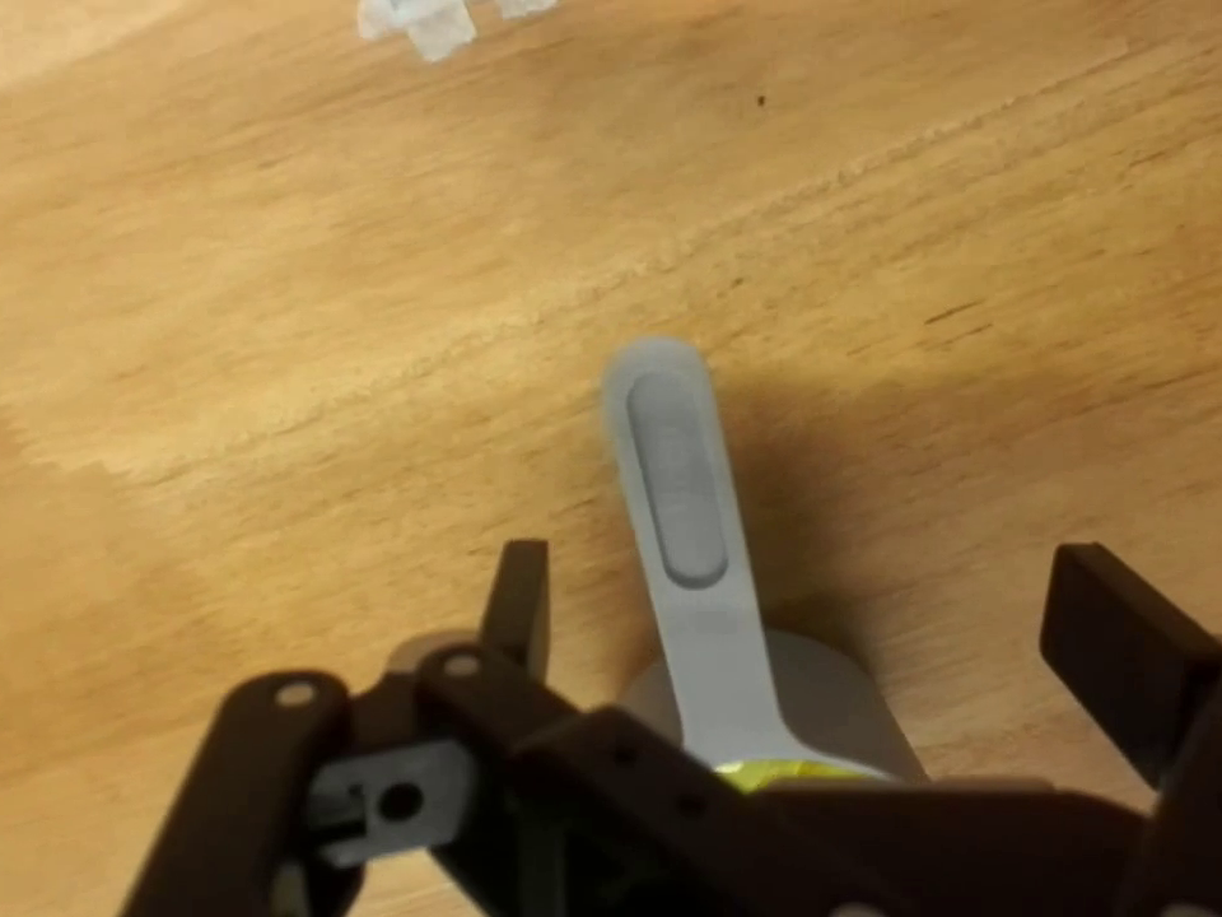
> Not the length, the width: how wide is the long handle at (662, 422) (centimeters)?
1.9 cm
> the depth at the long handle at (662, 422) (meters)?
0.159 m
